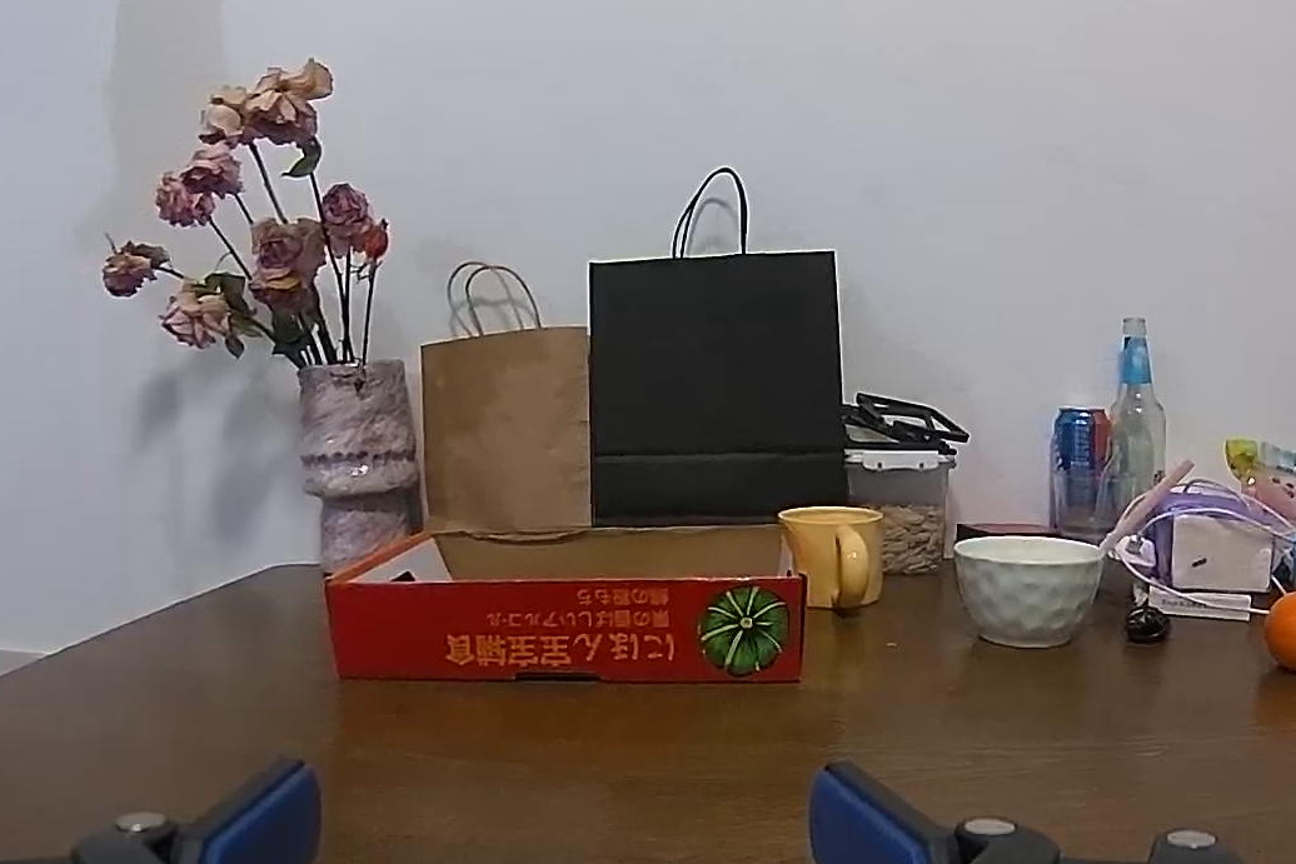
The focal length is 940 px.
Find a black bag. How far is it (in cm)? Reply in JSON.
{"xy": [717, 393], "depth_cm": 90.7}
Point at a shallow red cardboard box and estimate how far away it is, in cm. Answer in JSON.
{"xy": [567, 643], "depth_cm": 61.4}
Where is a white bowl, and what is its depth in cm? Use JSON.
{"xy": [1026, 589], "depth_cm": 60.5}
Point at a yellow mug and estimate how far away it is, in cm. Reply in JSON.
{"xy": [832, 555], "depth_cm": 77.1}
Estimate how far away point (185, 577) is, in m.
1.234
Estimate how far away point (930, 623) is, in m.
0.716
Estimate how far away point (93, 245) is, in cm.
117.4
